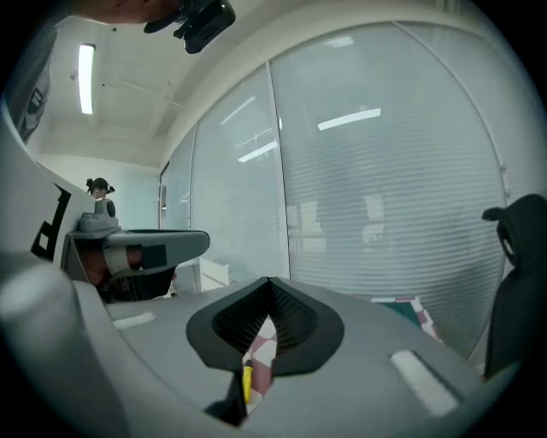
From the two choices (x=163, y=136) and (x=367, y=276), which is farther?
(x=163, y=136)

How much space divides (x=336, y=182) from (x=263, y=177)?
1.191ft

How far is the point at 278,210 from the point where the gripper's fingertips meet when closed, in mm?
512

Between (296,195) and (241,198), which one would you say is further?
(241,198)

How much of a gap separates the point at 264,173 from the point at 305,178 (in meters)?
0.229

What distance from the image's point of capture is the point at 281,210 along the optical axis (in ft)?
1.967

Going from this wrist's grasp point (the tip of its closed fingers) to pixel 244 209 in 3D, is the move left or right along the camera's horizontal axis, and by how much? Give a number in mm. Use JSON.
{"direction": "left", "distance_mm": 156}

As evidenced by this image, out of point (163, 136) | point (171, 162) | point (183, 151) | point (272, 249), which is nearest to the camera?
point (272, 249)

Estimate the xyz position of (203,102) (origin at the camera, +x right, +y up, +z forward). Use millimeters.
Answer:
(-889, 1443, 1224)

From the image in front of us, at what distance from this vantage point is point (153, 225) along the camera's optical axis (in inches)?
87.53

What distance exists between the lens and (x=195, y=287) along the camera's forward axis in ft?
3.665

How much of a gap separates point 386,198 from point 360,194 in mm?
97

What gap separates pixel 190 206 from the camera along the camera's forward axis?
1184 mm

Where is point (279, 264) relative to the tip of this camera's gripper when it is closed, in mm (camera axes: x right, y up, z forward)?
(36, -191, 495)

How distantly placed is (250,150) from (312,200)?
486mm

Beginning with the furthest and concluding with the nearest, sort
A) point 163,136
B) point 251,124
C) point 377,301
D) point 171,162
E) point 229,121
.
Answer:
point 163,136 > point 171,162 > point 229,121 > point 251,124 > point 377,301

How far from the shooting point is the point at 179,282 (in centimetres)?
142.5

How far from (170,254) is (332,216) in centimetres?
50.6

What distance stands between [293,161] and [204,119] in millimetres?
1317

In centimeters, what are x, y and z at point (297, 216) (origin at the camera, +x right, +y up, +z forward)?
(11.0, -1.1, 56.2)

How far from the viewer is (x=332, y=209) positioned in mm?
479

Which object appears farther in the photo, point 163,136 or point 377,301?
point 163,136

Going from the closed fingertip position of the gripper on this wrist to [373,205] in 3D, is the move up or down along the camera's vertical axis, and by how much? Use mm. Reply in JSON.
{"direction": "up", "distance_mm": 84}

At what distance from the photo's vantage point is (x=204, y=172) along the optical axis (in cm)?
103.5

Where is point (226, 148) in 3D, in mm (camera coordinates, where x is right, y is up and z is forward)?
(-349, 491, 868)

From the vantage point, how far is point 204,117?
1157 mm

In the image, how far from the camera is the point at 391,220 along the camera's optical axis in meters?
0.357
